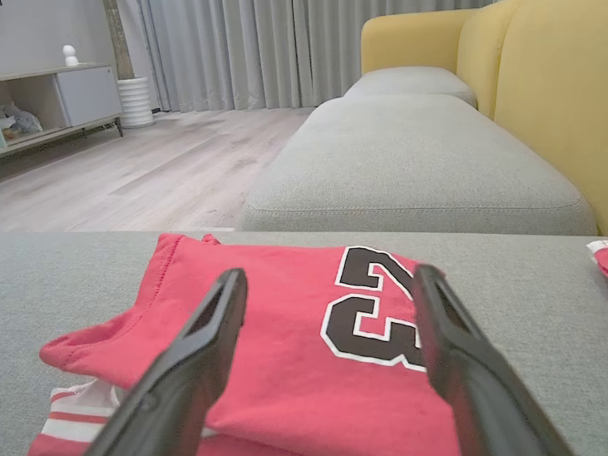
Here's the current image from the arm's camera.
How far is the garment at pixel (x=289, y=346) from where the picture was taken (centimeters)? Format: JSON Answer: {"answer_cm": 21.6}
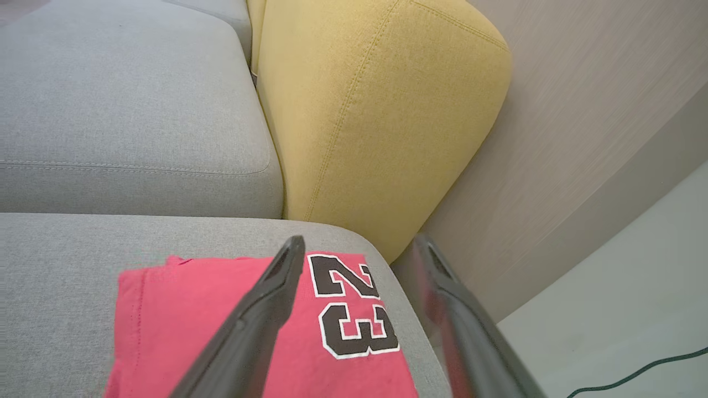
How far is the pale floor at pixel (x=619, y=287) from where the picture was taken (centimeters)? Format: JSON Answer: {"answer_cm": 37.9}
